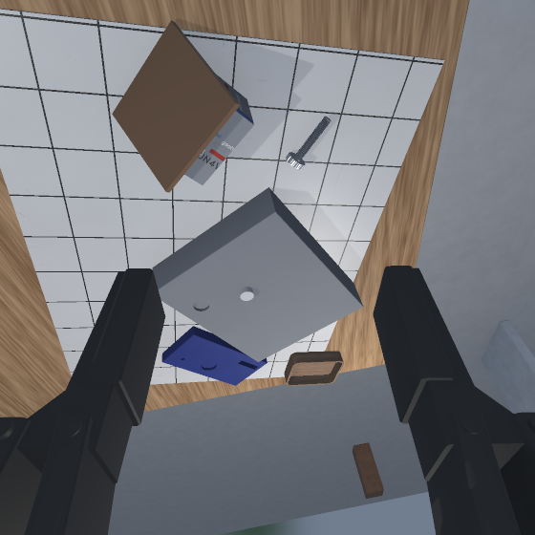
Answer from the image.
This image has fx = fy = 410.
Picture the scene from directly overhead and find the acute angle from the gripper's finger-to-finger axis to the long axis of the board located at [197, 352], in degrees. 44
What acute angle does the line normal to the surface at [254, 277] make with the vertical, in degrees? 0
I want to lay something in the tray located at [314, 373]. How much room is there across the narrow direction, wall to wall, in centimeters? 6.3
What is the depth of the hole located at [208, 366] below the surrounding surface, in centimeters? 0.4
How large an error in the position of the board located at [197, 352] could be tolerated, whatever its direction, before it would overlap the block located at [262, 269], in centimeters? 2.3
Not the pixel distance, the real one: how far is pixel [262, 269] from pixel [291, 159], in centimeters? 12.3
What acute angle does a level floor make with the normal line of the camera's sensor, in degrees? 45
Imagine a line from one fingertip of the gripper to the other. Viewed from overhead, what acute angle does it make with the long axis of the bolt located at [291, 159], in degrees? 55
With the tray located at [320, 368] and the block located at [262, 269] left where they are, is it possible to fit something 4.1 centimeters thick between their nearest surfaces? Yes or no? Yes.
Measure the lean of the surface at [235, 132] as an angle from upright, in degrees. 90
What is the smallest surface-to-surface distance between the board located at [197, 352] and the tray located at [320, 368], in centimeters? 4.0
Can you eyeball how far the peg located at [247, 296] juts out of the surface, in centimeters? 0.8
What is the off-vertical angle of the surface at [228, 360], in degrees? 90
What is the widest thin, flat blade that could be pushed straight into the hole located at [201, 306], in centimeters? 1.8
